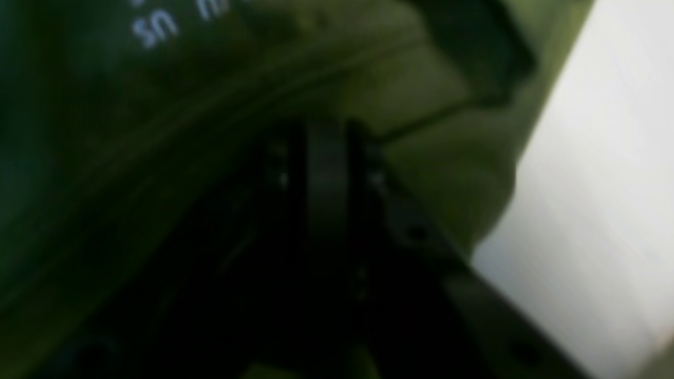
What is the distance between the camera and the spot at (529,296)?

approx. 14.4 centimetres

Distance of the spot at (319,183) from the lens?

approx. 9.6 centimetres

closer one? the spot at (629,312) / the spot at (644,39)

the spot at (629,312)

Where along the depth axis is the spot at (643,321), counting from the camera?

approx. 15.3 centimetres

What's the depth to the spot at (615,107)?

approx. 16.6 centimetres

